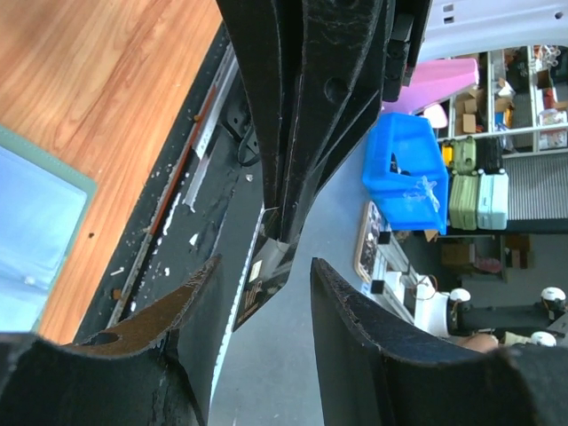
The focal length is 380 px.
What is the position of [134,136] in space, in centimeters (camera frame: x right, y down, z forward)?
(-12.4, -6.4, 31.4)

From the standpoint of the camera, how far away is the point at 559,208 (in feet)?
12.878

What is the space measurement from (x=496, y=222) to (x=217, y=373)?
13.413 feet

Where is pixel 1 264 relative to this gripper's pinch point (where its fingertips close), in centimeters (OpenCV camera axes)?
(-16.2, 1.2, 7.2)

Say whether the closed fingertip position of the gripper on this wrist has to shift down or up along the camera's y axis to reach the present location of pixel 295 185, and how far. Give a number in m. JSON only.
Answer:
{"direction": "up", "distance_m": 0.030}

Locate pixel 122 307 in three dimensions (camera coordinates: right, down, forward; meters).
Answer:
(-0.131, 0.076, 0.304)

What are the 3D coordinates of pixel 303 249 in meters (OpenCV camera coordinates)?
(0.027, 0.052, 0.544)

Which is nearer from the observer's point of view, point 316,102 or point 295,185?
point 316,102

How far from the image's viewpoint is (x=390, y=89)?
0.174 m

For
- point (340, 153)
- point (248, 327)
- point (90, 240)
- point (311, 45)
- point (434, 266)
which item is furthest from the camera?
point (434, 266)

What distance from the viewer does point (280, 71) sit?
13.3 cm

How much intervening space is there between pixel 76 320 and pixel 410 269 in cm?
80.9

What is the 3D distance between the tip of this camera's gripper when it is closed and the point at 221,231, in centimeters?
25.3

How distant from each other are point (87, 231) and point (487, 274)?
5.121m

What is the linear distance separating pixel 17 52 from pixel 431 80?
69.6 cm

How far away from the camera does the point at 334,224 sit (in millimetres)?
631

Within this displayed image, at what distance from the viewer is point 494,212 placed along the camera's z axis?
3.773 metres

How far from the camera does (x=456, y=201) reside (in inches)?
157.58

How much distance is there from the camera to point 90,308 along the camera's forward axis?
278 millimetres

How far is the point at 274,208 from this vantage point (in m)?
0.171

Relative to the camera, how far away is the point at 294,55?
13.3 centimetres

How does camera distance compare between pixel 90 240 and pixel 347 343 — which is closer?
pixel 347 343

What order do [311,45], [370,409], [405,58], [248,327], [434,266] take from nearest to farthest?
1. [370,409]
2. [311,45]
3. [405,58]
4. [248,327]
5. [434,266]

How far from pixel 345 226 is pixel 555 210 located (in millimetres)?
4181

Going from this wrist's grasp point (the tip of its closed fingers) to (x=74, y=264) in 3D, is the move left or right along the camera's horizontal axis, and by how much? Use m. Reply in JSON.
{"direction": "left", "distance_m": 0.142}

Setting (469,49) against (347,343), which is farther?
(469,49)

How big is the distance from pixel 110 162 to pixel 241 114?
178mm
